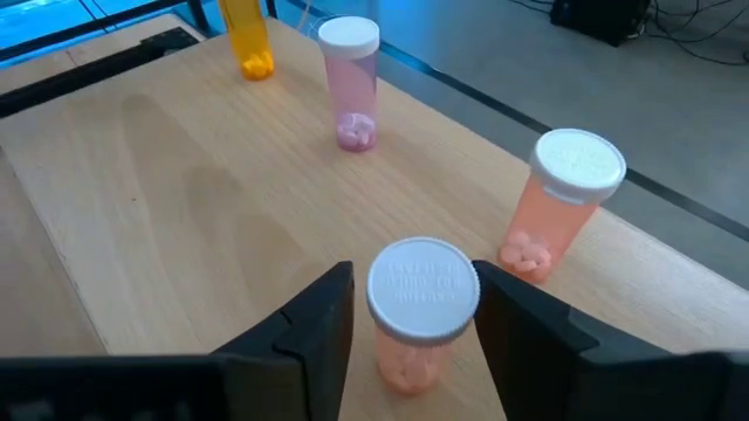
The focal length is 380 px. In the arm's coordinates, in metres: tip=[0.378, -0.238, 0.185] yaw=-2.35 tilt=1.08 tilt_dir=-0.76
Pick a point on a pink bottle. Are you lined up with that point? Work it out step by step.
Pink bottle: at (349, 34)
Spot straight below the gripper: (418, 274)
Error right in the picture ≈ -0.025 m
Error up in the picture ≈ 0.103 m
Picture right, in the arm's axes = (cos(yaw), sin(yaw)) = (cos(-2.35), sin(-2.35)) = (-0.703, -0.711)
Picture up, in the arm's axes = (-sin(yaw), cos(yaw)) = (0.711, -0.703)
Move = error right · picture right + error up · picture up = -0.025 · (-0.703, -0.711) + 0.103 · (0.711, -0.703) = (0.091, -0.055) m
New position = tip + move = (0.378, -0.238) + (0.091, -0.055) = (0.469, -0.293) m
Distance to move = √(0.091² + (-0.055)²) = 0.106 m
Lined up (within 0.02 m)? 0.106 ≥ 0.02, so no
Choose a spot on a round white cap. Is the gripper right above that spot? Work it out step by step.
Round white cap: at (423, 281)
Spot straight below the gripper: (418, 274)
Error right in the picture ≈ -0.001 m
Error up in the picture ≈ -0.013 m
Picture right, in the arm's axes = (cos(yaw), sin(yaw)) = (cos(-2.35), sin(-2.35)) = (-0.703, -0.711)
Picture up, in the arm's axes = (-sin(yaw), cos(yaw)) = (0.711, -0.703)
Move = error right · picture right + error up · picture up = -0.001 · (-0.703, -0.711) + (-0.013) · (0.711, -0.703) = (-0.009, 0.010) m
New position = tip + move = (0.378, -0.238) + (-0.009, 0.010) = (0.369, -0.228) m
Distance to move = √((-0.009)² + 0.010²) = 0.013 m
Lined up (within 0.02 m)? 0.013 < 0.02, so yes
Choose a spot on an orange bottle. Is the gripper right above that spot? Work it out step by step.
Orange bottle: at (242, 18)
Spot straight below the gripper: (418, 274)
Error right in the picture ≈ -0.094 m
Error up in the picture ≈ 0.170 m
Picture right, in the arm's axes = (cos(yaw), sin(yaw)) = (cos(-2.35), sin(-2.35)) = (-0.703, -0.711)
Picture up, in the arm's axes = (-sin(yaw), cos(yaw)) = (0.711, -0.703)
Move = error right · picture right + error up · picture up = -0.094 · (-0.703, -0.711) + 0.170 · (0.711, -0.703) = (0.187, -0.053) m
New position = tip + move = (0.378, -0.238) + (0.187, -0.053) = (0.565, -0.291) m
Distance to move = √(0.187² + (-0.053)²) = 0.194 m
Lined up (within 0.02 m)? 0.194 ≥ 0.02, so no
